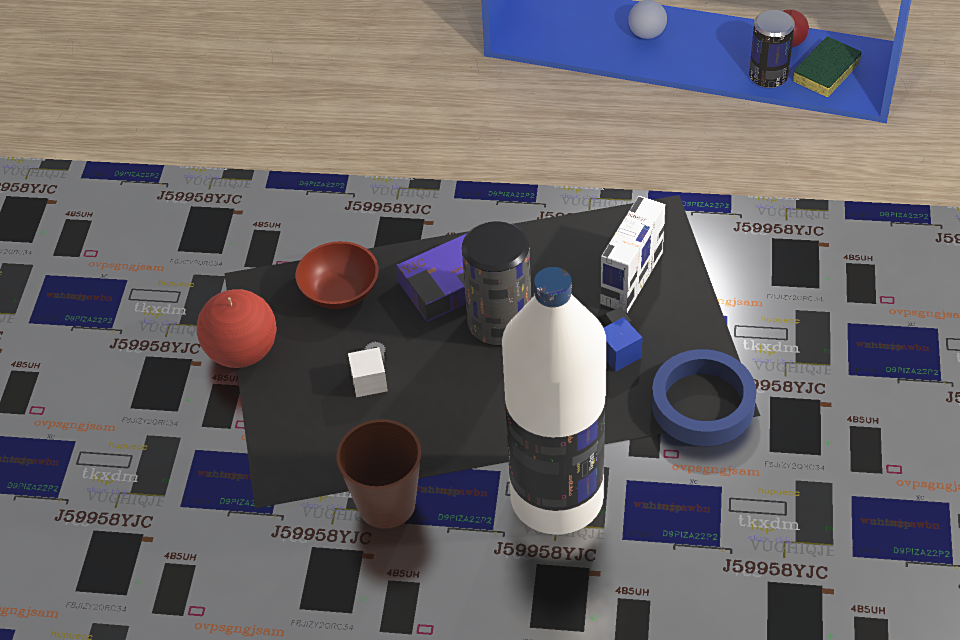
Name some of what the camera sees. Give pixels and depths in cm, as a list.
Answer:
- bowl (337, 274): 183.5 cm
- can (495, 278): 168.5 cm

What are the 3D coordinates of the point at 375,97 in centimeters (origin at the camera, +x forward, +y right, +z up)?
(299.0, -17.9, 38.2)

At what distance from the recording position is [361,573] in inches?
63.27

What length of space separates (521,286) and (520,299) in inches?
0.71

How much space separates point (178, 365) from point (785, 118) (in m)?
1.454

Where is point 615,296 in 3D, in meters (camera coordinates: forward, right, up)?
(1.777, 0.138, 0.024)

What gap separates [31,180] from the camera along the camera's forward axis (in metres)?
1.951

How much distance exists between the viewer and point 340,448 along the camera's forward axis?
5.231 ft

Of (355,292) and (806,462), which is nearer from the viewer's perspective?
(806,462)

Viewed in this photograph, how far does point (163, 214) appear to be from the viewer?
1.909 meters

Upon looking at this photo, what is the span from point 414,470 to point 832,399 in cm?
43.0

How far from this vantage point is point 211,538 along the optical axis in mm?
1639

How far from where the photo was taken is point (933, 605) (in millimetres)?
1559

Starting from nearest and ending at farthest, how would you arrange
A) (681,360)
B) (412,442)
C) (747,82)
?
(412,442) < (681,360) < (747,82)

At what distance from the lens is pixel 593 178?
2.845 metres

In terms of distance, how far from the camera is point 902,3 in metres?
2.701

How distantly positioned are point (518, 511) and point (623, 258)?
11.18 inches
